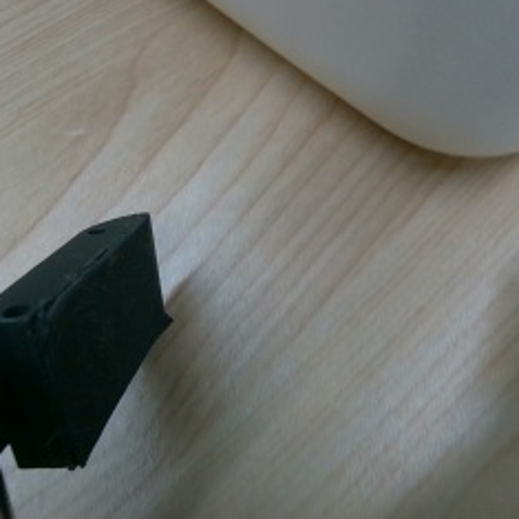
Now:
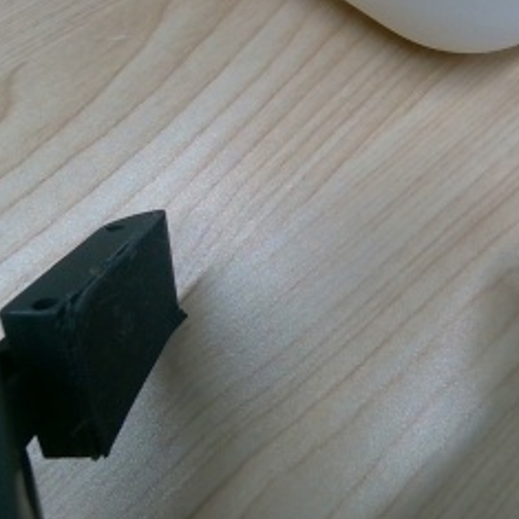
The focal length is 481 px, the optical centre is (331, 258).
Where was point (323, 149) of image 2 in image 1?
[310, 272]
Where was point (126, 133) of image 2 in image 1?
hidden
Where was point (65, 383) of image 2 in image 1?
on the gripper
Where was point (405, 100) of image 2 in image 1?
[403, 207]
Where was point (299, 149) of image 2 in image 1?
[282, 272]
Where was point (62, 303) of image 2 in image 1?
on the gripper
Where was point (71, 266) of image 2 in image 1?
on the gripper
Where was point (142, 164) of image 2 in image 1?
hidden
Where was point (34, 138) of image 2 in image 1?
out of view
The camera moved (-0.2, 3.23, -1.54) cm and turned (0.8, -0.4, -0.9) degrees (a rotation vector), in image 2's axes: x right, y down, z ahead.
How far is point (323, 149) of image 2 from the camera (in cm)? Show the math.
Same point in image 1: (310, 272)
Lens distortion: small
With the camera's turn undone = (310, 272) rotated by (-0.8, 0.4, 0.9) degrees = (313, 278)
Disparity in y = 278 - 149 = 129 px
Pixels from centre = 278 - 258 = 20 px
Depth = (focal length * move down - pixels from centre * move ahead) / disparity = (481 * 3.23 - 20 * (-1.54)) / 129 = (1553.63 - (-30.8)) / 129 = 1584.43 / 129 = 12.3 cm
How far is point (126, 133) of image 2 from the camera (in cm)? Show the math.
Same point in image 1: hidden, so can't triangulate
Depth by eye ~ 12.4 cm
